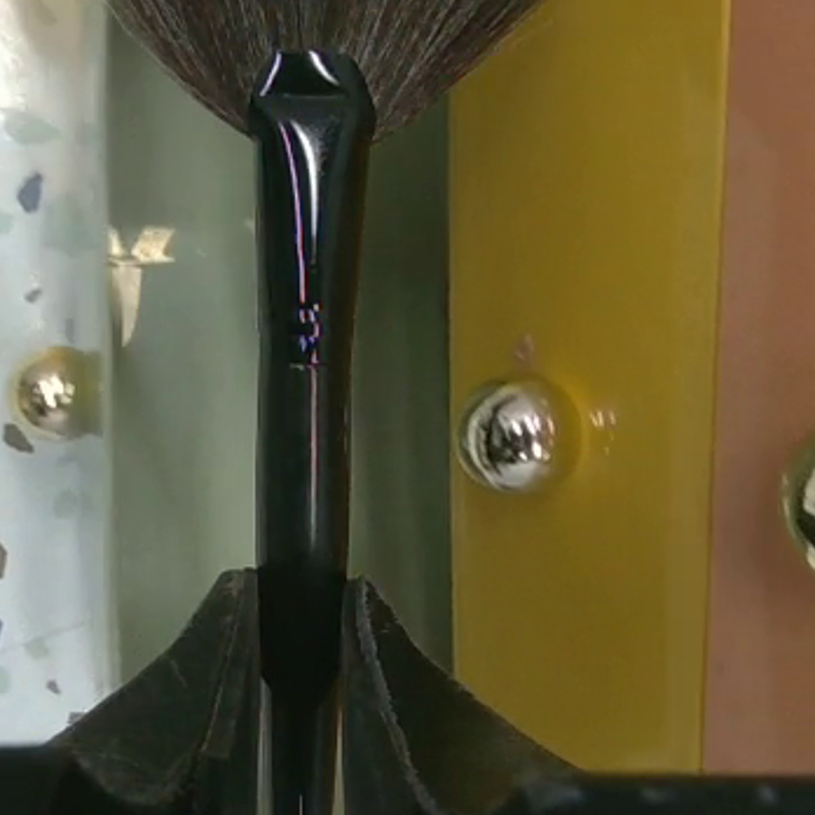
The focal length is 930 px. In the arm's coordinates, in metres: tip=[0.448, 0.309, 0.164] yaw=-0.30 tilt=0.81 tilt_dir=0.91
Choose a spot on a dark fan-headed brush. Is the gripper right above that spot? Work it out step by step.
Dark fan-headed brush: at (314, 24)
Where the gripper would land: (300, 593)
Gap right in the image ≈ -0.001 m
Gap up in the image ≈ 0.084 m
Image right, in the arm's axes = (cos(yaw), sin(yaw)) = (cos(-0.30), sin(-0.30)) = (0.955, -0.296)
Image up, in the arm's axes = (-sin(yaw), cos(yaw)) = (0.296, 0.955)
Move = gap right * image right + gap up * image up = -0.001 * (0.955, -0.296) + 0.084 * (0.296, 0.955) = (0.024, 0.081) m
Target = tip + move = (0.448, 0.309) + (0.024, 0.081) = (0.472, 0.390) m
Distance to move = sqrt(0.024^2 + 0.081^2) = 0.084 m
Lined up (within 0.02 m)? 0.084 >= 0.02, so no
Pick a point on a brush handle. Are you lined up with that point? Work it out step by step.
Brush handle: at (307, 106)
Where the gripper would land: (300, 593)
Gap right in the image ≈ -0.003 m
Gap up in the image ≈ 0.072 m
Image right, in the arm's axes = (cos(yaw), sin(yaw)) = (cos(-0.30), sin(-0.30)) = (0.955, -0.296)
Image up, in the arm's axes = (-sin(yaw), cos(yaw)) = (0.296, 0.955)
Move = gap right * image right + gap up * image up = -0.003 * (0.955, -0.296) + 0.072 * (0.296, 0.955) = (0.018, 0.070) m
Target = tip + move = (0.448, 0.309) + (0.018, 0.070) = (0.466, 0.379) m
Distance to move = sqrt(0.018^2 + 0.070^2) = 0.072 m
Lined up (within 0.02 m)? 0.072 >= 0.02, so no
